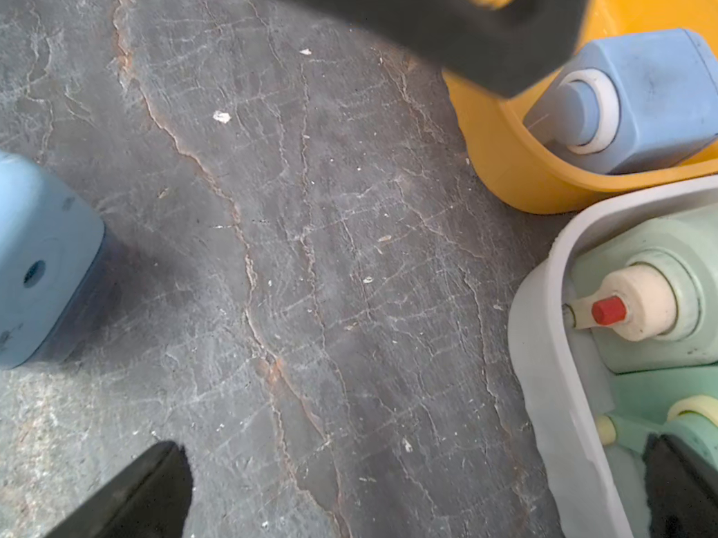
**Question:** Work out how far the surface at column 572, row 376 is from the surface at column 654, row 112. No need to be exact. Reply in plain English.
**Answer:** The real-world distance between the surface at column 572, row 376 and the surface at column 654, row 112 is approximately 11cm.

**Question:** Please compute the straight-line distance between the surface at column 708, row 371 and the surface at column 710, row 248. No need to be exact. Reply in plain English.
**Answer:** As the crow flies, the surface at column 708, row 371 to the surface at column 710, row 248 is 4cm.

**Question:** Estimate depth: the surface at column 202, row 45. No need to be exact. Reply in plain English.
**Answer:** Looking through the camera, the surface at column 202, row 45 is about 25cm away.

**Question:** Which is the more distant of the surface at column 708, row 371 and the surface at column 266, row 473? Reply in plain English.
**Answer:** Of the surface at column 708, row 371 and the surface at column 266, row 473, the camera is farther from the surface at column 266, row 473.

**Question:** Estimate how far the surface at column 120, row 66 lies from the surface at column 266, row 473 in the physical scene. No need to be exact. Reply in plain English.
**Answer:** The distance of the surface at column 266, row 473 from the surface at column 120, row 66 is about 19cm.

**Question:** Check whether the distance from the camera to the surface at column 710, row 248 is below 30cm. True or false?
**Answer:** true

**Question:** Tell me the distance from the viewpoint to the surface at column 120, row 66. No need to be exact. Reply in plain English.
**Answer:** From the viewpoint of this photo, the surface at column 120, row 66 is 24cm away.

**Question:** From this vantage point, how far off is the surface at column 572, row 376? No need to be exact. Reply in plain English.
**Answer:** In this image, the depth of the surface at column 572, row 376 is roughly 16cm.

